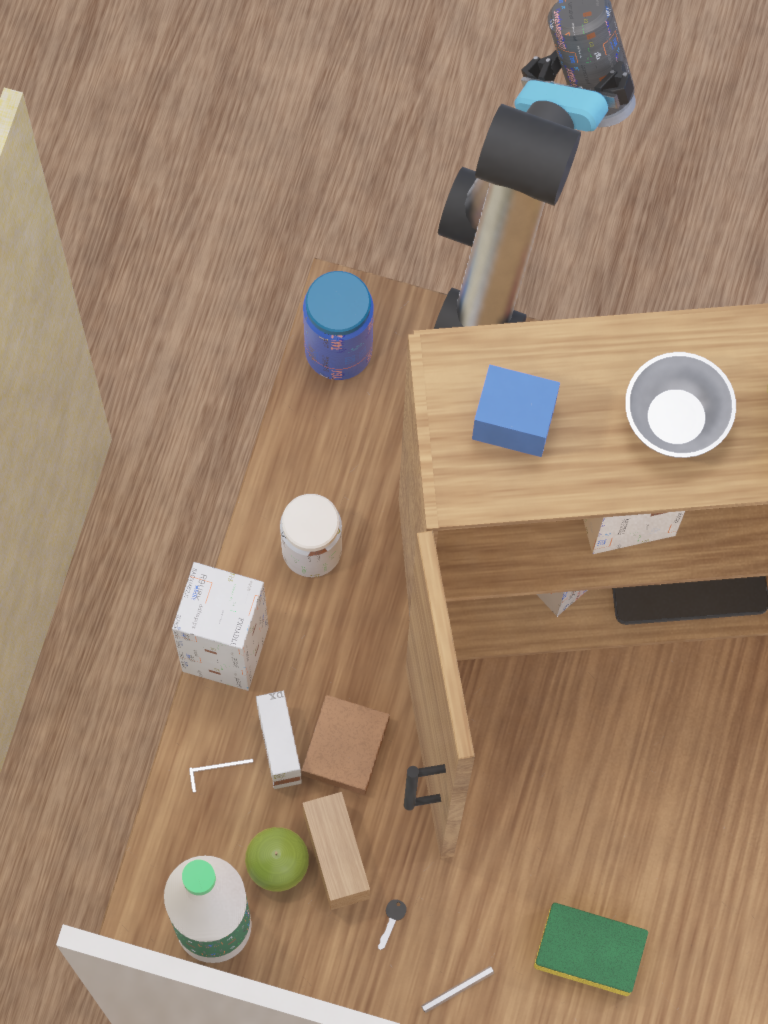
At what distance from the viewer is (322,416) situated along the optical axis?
3013 mm

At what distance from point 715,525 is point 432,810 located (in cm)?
42.2

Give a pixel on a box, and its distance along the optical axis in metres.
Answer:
(221, 626), 2.760 metres

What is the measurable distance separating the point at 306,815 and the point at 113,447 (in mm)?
1251

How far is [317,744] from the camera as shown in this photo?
2.88 metres

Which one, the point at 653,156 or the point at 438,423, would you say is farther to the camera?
the point at 653,156

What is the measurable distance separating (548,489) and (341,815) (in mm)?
515

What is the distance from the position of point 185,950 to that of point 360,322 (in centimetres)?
65.3

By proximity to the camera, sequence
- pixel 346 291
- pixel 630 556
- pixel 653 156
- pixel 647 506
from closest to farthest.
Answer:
pixel 647 506 → pixel 630 556 → pixel 346 291 → pixel 653 156

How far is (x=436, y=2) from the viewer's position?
13.709ft

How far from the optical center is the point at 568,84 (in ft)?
9.90

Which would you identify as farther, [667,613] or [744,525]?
[667,613]

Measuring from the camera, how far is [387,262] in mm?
4062

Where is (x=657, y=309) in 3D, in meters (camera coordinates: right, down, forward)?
(0.387, -0.287, 4.046)

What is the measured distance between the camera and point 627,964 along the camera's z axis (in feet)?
9.25

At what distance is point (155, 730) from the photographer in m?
3.87

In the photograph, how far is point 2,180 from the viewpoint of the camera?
2910mm

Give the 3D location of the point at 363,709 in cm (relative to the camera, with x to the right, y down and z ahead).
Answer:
(-2.1, 20.0, 289.5)
